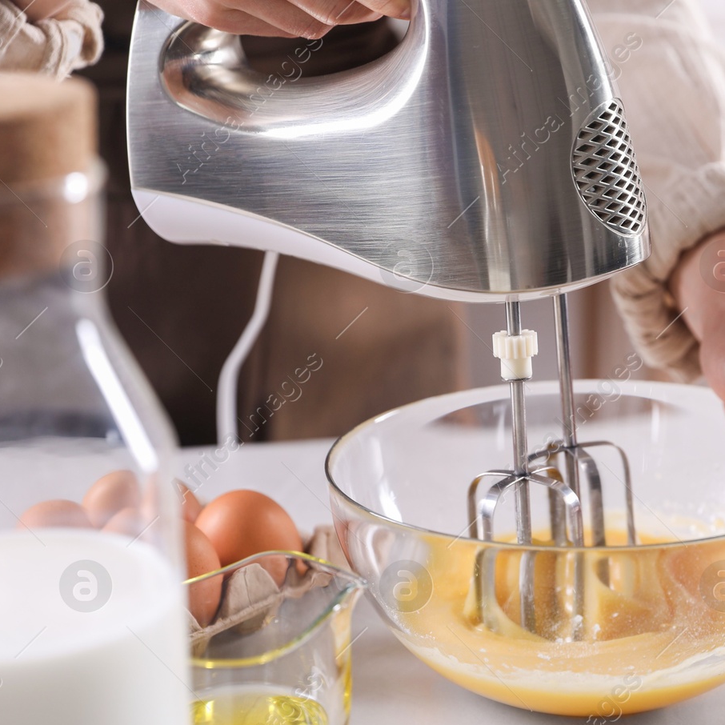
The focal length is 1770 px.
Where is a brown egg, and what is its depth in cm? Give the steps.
Pixel: (250, 529)
Edges: (203, 507), (307, 567)
Size in the image = √((307 − 203)² + (567 − 507)²) = 120 px
True size ≈ 5.4 cm
Distance from the camera = focal length × true size ÷ size in the image = 1770 × 5.4 ÷ 120 = 79.7 cm
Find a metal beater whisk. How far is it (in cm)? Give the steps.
Pixel: (560, 486)
Edges: (550, 636), (555, 296)
Size in the image = √((555 − 550)² + (636 − 296)²) = 340 px
True size ≈ 14.1 cm
Distance from the camera = focal length × true size ÷ size in the image = 1770 × 14.1 ÷ 340 = 73.4 cm
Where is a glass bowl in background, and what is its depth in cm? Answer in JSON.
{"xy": [627, 591], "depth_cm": 68.8}
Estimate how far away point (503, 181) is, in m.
0.634
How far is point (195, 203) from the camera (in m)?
0.703
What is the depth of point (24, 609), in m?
0.552
